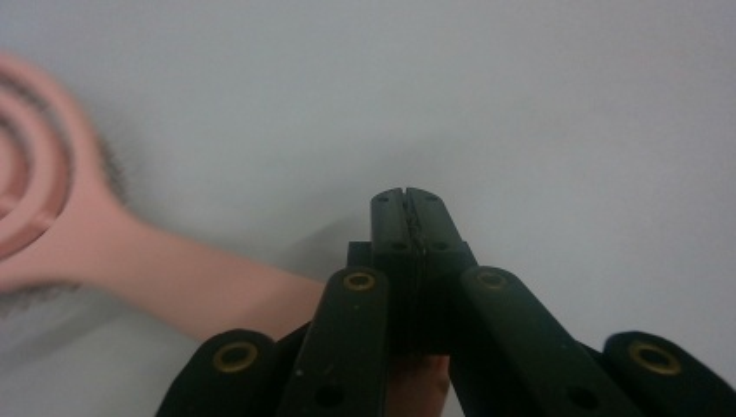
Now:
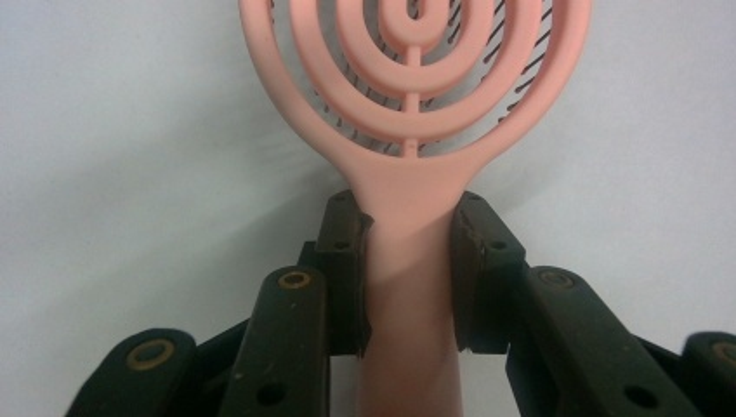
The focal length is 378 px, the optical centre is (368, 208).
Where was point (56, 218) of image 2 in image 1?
out of view
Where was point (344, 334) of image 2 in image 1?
on the gripper
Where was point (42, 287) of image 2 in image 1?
out of view
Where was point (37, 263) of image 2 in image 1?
out of view
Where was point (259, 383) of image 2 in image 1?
on the gripper
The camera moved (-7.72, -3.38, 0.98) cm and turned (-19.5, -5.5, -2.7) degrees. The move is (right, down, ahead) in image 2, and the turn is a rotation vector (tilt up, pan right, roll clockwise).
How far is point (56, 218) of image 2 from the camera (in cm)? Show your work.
Same point in image 1: out of view, so can't triangulate
Depth ≈ 11.9 cm
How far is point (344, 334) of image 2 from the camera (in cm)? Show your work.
Same point in image 1: it moves with the camera, so can't triangulate
Depth ≈ 7.5 cm
